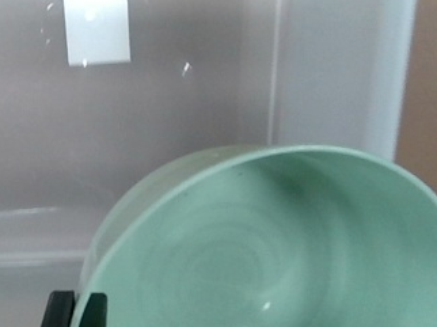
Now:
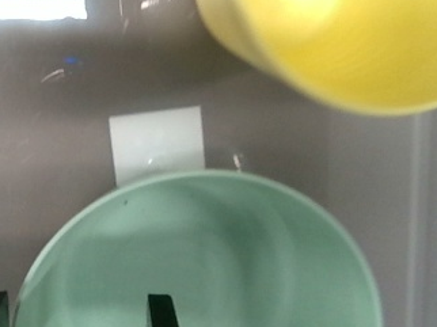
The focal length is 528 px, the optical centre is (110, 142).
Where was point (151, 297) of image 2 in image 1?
on the gripper
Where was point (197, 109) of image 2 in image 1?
out of view
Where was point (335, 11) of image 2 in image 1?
out of view
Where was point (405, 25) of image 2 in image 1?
out of view
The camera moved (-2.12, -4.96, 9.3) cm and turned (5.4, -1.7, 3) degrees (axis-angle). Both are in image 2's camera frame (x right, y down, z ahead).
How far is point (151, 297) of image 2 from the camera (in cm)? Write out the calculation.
Same point in image 1: it moves with the camera, so can't triangulate
Depth ~ 15.6 cm
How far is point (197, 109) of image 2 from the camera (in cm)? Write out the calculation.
Same point in image 1: out of view, so can't triangulate
Depth ~ 20.1 cm
